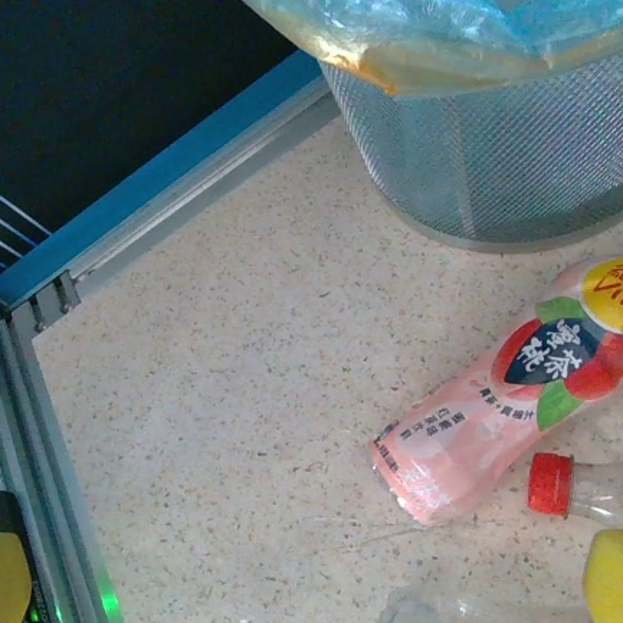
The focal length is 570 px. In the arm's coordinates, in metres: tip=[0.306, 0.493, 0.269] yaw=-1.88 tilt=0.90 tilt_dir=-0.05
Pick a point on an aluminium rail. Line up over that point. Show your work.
Aluminium rail: at (49, 417)
Where the gripper would land: (444, 580)
Error right in the picture: about -0.300 m
Error up in the picture: about 0.127 m
Picture right, in the arm's axes = (cos(yaw), sin(yaw)) = (cos(-1.88), sin(-1.88)) = (-0.304, -0.953)
Picture up, in the arm's axes = (-sin(yaw), cos(yaw)) = (0.953, -0.304)
Move = error right * picture right + error up * picture up = -0.300 * (-0.304, -0.953) + 0.127 * (0.953, -0.304) = (0.212, 0.247) m
New position = tip + move = (0.306, 0.493) + (0.212, 0.247) = (0.518, 0.740) m
Distance to move = sqrt(0.212^2 + 0.247^2) = 0.326 m
Lined up before the move (within 0.02 m)? 0.326 >= 0.02, so no
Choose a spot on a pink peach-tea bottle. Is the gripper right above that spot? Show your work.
Pink peach-tea bottle: at (538, 396)
Where the gripper would land: (444, 580)
Error right in the picture: about 0.059 m
Error up in the picture: about 0.081 m
Picture right, in the arm's axes = (cos(yaw), sin(yaw)) = (cos(-1.88), sin(-1.88)) = (-0.304, -0.953)
Picture up, in the arm's axes = (-sin(yaw), cos(yaw)) = (0.953, -0.304)
Move = error right * picture right + error up * picture up = 0.059 * (-0.304, -0.953) + 0.081 * (0.953, -0.304) = (0.059, -0.081) m
New position = tip + move = (0.306, 0.493) + (0.059, -0.081) = (0.365, 0.412) m
Distance to move = sqrt(0.059^2 + (-0.081)^2) = 0.100 m
Lined up (within 0.02 m)? 0.100 >= 0.02, so no
